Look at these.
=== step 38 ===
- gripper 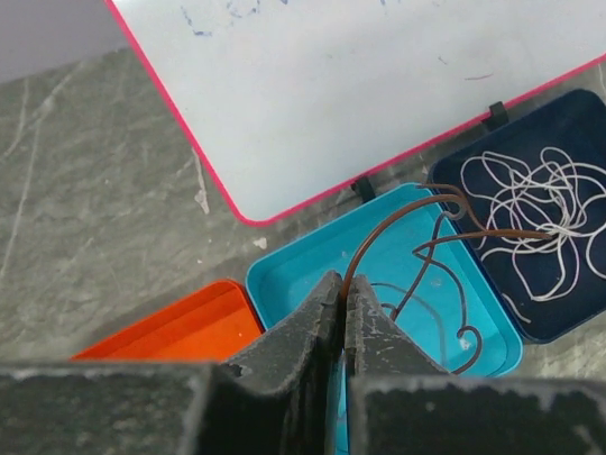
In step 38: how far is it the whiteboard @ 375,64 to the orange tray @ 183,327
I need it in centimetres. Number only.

30.3

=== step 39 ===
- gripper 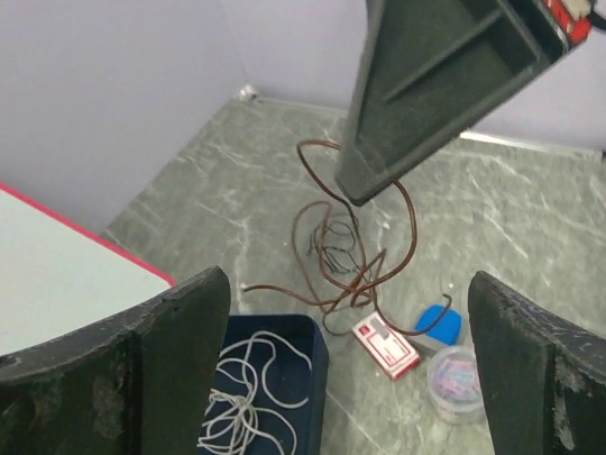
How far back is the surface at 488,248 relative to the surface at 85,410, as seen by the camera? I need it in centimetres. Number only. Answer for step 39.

48.5

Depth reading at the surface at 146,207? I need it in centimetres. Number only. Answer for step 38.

52.2

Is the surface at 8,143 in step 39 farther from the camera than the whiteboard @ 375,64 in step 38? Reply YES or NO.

YES.

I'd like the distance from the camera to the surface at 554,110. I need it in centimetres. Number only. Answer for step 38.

44.6

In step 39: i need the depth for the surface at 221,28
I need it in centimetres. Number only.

83.9

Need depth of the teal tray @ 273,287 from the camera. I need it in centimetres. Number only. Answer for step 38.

47.5

